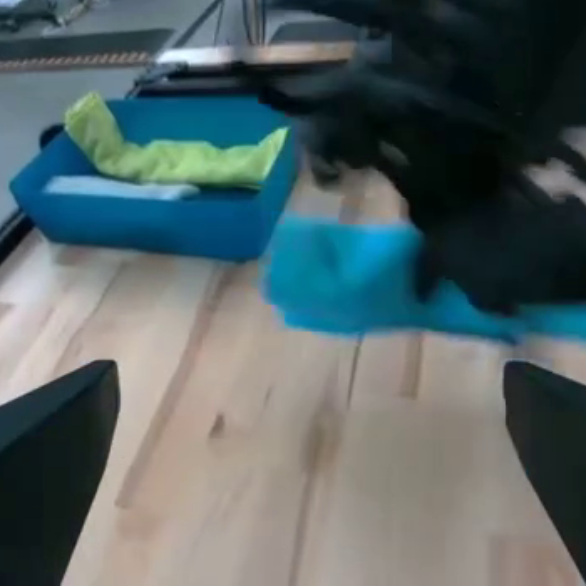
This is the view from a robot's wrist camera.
### How far are the gripper fingertips from the turquoise towel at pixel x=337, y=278, in cm?
approximately 16.6 cm

